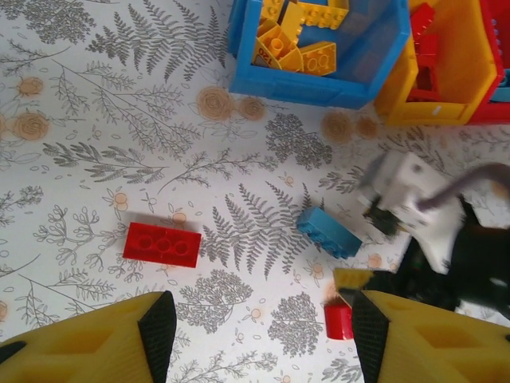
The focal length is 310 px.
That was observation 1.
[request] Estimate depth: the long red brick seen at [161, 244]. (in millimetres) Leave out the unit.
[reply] 279
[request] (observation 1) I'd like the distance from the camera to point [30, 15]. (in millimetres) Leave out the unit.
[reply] 302
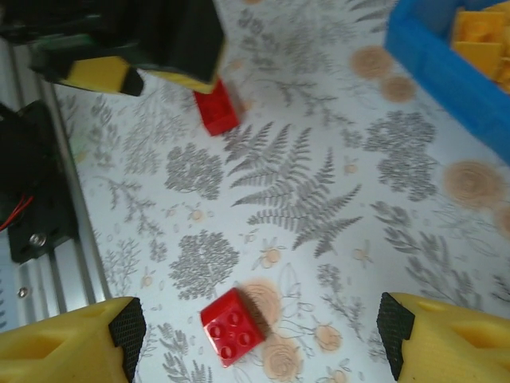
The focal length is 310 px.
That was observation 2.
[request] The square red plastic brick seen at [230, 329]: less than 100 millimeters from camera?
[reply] no
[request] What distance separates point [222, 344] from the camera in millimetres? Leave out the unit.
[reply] 224
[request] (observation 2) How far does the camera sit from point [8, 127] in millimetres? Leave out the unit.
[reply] 304
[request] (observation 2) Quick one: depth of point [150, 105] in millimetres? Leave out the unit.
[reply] 350
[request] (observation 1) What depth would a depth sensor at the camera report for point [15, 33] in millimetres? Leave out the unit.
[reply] 296
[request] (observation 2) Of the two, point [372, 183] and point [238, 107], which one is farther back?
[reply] point [238, 107]
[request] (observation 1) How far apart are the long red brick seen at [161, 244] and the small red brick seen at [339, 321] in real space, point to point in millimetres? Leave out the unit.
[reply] 194
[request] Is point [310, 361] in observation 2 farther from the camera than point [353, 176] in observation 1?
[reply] no
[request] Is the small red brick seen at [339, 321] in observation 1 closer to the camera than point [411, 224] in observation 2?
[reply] no
